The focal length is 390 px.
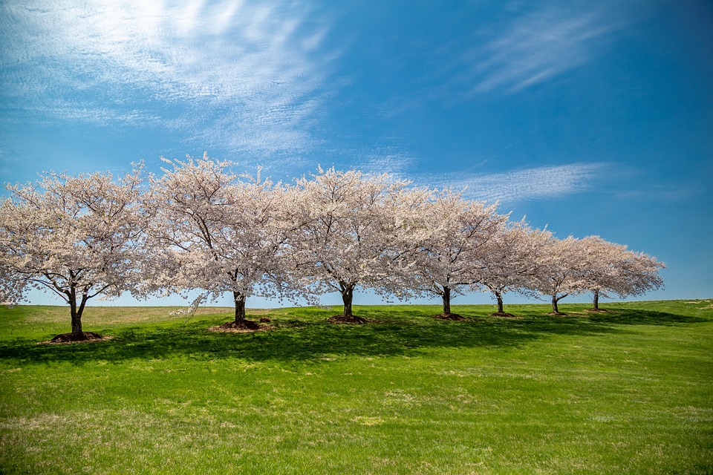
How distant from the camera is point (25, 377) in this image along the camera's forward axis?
61.7 feet

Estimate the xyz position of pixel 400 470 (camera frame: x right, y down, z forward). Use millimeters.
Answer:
(1139, 6020, 9977)

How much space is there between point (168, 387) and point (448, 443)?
12.7 m

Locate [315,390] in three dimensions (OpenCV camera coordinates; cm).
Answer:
(-188, 697, 1767)

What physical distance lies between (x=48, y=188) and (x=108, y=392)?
20.8 metres

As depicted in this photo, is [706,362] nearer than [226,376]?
No

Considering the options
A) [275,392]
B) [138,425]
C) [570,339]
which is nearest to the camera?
[138,425]

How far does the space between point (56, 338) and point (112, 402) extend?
54.0 ft

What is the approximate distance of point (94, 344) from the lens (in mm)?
25688

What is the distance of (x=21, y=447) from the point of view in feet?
35.0

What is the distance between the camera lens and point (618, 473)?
9.96 meters

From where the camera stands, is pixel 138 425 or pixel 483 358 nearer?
pixel 138 425

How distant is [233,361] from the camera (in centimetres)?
2197

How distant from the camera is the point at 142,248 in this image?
30922 millimetres

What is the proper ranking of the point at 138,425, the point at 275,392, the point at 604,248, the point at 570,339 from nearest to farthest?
the point at 138,425 → the point at 275,392 → the point at 570,339 → the point at 604,248

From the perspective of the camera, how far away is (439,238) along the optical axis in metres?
38.8

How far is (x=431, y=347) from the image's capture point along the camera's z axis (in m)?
27.5

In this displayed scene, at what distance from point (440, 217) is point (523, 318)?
17.7 meters

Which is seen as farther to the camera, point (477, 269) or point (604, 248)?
point (604, 248)

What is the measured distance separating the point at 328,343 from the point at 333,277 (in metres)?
8.60

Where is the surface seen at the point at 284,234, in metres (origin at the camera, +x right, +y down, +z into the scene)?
(-6.07, -0.22, 32.47)

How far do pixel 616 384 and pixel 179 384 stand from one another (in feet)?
72.5

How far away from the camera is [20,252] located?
1072 inches
